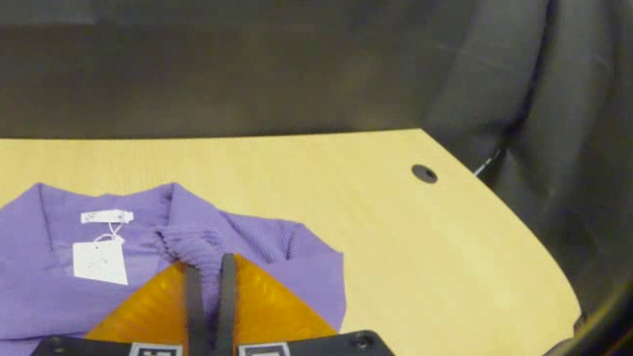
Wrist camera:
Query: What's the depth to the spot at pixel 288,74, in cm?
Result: 45.3 centimetres.
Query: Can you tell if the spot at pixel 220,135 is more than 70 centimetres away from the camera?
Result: no
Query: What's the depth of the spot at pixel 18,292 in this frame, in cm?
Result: I'd estimate 16.2 centimetres.
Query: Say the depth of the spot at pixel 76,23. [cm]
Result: The spot at pixel 76,23 sits about 25.1 centimetres away.
